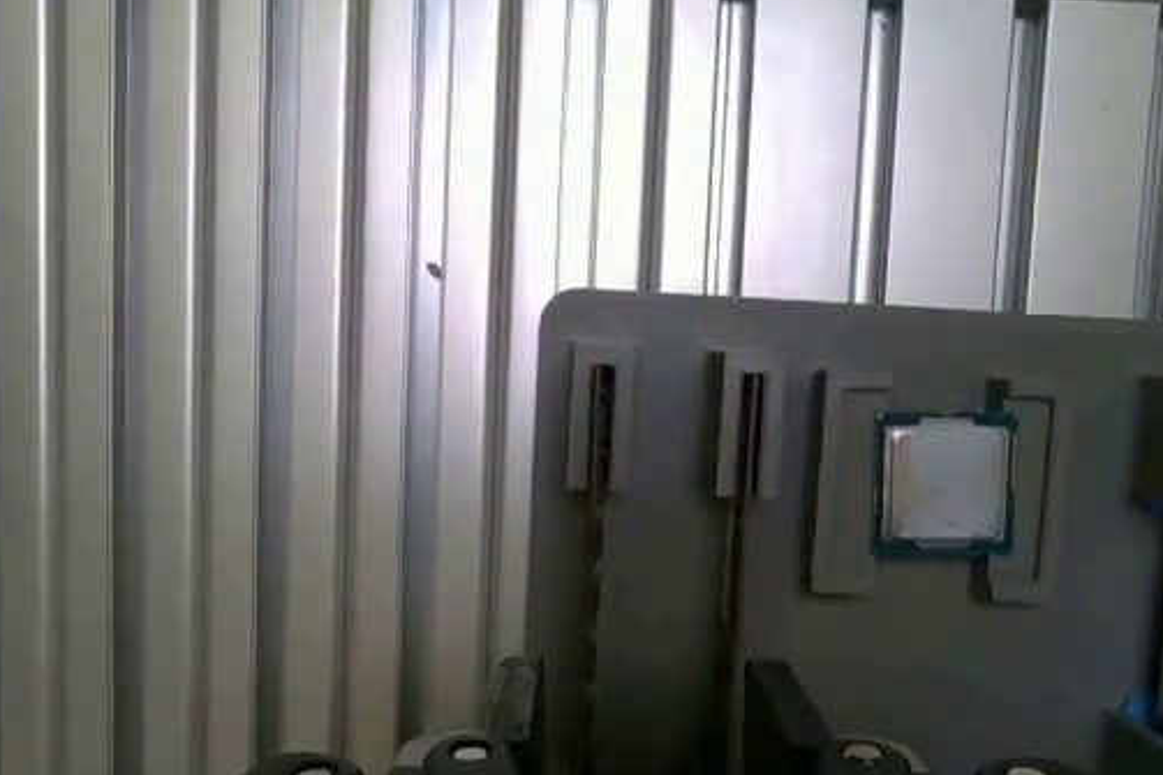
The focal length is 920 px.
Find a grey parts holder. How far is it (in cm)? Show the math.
Pixel: (720, 551)
Edge pixels: (530, 597), (1158, 628)
Span in pixels = sqrt((1158 - 530)^2 + (628 - 597)^2) = 629 px
Physical span ≈ 17.1 cm
Distance from the camera = focal length * physical span / span in pixels = 920 * 17.1 / 629 = 25.0 cm
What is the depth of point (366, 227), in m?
0.244
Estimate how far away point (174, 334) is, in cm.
24.5
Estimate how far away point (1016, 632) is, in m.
0.247
